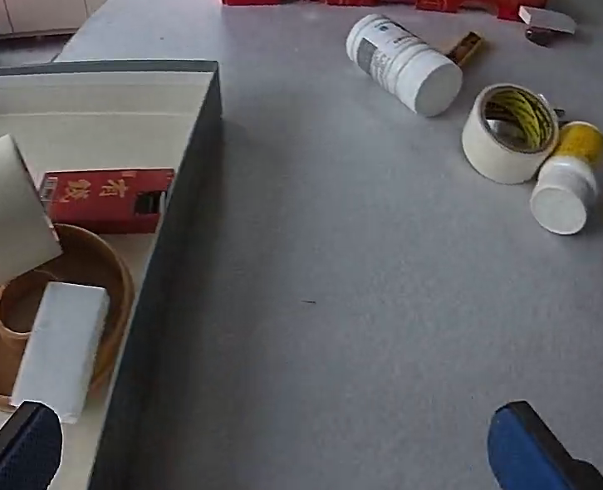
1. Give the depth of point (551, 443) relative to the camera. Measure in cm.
8.6 centimetres
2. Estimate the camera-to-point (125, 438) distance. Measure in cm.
15.5 centimetres
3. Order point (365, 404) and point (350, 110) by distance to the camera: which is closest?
point (365, 404)
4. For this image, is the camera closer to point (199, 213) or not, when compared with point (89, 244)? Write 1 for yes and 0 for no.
0
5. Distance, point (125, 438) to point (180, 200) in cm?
10.1 centimetres
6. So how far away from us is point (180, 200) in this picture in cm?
21.0 centimetres
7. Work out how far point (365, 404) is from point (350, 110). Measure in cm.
17.9 centimetres
